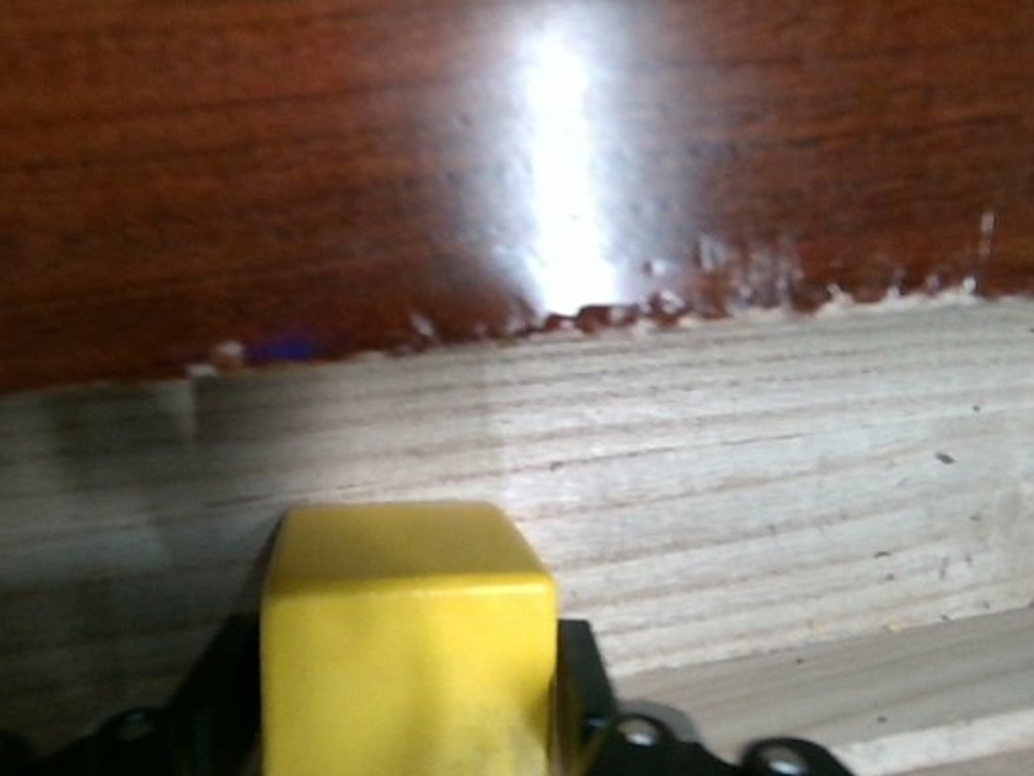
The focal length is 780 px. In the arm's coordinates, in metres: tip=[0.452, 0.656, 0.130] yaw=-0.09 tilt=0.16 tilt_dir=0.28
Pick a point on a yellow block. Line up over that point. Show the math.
Yellow block: pixel (409, 612)
Going straight down, the gripper lands at: (414, 658)
Offset right in the picture ≈ -0.003 m
Offset up in the picture ≈ 0.022 m
Picture right, in the arm's axes = (cos(yaw), sin(yaw)) = (cos(-0.09), sin(-0.09)) = (0.996, -0.090)
Picture up, in the arm's axes = (-sin(yaw), cos(yaw)) = (0.090, 0.996)
Move = offset right · picture right + offset up · picture up = -0.003 · (0.996, -0.090) + 0.022 · (0.090, 0.996) = (-0.001, 0.022) m
Target = tip + move = (0.452, 0.656) + (-0.001, 0.022) = (0.451, 0.678) m
Distance to move = √((-0.001)² + 0.022²) = 0.022 m
Lined up before the move (within 0.02 m)? 0.022 ≥ 0.02, so no
